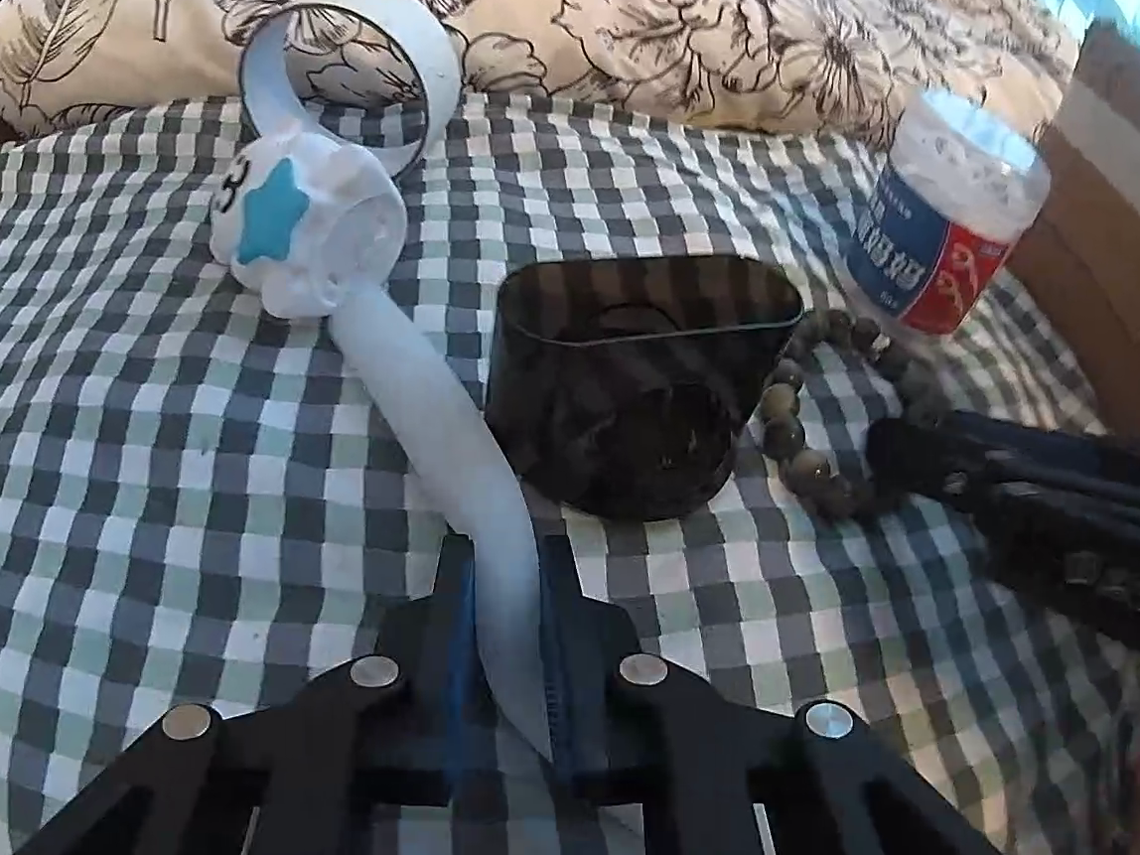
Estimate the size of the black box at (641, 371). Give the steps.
True size ≈ 6.1 cm
Opposite edges: (625, 521), (655, 257)
Size in pixels = √((655 - 625)² + (521 - 257)²) = 266 px
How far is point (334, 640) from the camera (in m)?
0.113
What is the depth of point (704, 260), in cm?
13.4
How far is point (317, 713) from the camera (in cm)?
6.9
